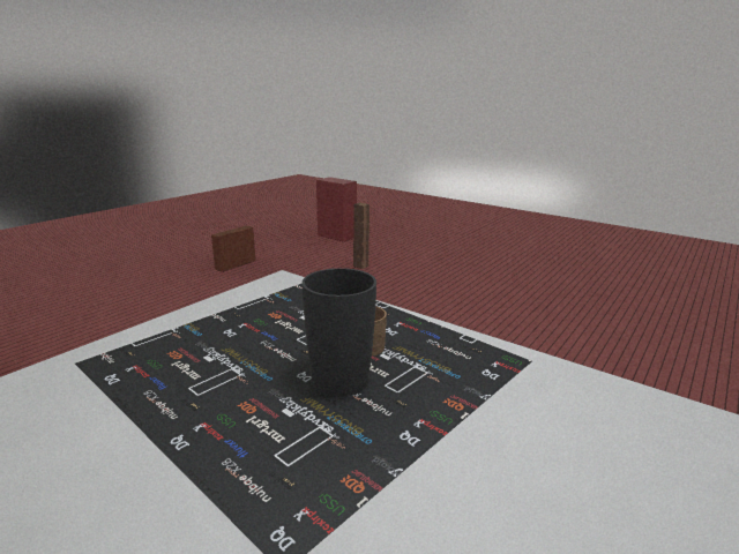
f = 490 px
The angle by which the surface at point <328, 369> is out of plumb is 5 degrees.
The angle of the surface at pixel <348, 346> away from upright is 3 degrees.
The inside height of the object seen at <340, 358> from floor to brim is 13.5cm.
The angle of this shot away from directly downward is 68 degrees.
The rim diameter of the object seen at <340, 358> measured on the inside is 8.3cm.
